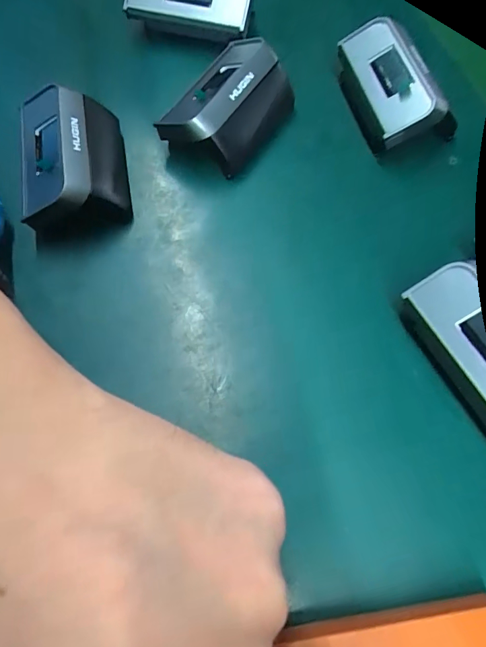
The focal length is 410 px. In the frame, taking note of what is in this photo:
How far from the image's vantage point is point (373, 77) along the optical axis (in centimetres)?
22.8

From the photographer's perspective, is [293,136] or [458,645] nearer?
[458,645]

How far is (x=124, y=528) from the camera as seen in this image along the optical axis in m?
0.086

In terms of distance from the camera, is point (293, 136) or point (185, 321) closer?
point (185, 321)

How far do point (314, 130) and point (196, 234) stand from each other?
99 mm

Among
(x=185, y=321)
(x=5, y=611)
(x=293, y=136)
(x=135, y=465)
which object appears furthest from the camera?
(x=293, y=136)

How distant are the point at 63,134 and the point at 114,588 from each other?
186 mm

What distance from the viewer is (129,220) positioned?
0.203 meters

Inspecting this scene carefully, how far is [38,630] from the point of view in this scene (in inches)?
2.89

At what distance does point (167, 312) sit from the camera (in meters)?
0.188

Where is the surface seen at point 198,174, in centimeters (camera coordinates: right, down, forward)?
(-2.3, -7.7, 20.9)

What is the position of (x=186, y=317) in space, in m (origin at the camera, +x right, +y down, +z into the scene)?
(-0.026, -0.003, 0.188)

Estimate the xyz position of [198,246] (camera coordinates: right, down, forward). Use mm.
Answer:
(-22, -38, 202)

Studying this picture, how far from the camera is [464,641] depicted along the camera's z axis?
128mm

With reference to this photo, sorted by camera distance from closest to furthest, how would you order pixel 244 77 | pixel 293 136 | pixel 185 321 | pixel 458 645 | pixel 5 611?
pixel 5 611, pixel 458 645, pixel 185 321, pixel 244 77, pixel 293 136

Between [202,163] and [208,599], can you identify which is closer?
[208,599]

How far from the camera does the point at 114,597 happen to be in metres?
0.079

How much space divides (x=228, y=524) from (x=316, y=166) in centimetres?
20.1

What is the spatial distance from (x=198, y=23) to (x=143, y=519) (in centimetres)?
26.8

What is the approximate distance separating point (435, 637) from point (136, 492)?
11.2cm

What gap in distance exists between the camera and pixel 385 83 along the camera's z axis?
0.738 feet

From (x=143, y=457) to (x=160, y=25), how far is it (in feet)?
0.847

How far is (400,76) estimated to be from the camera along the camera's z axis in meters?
0.220
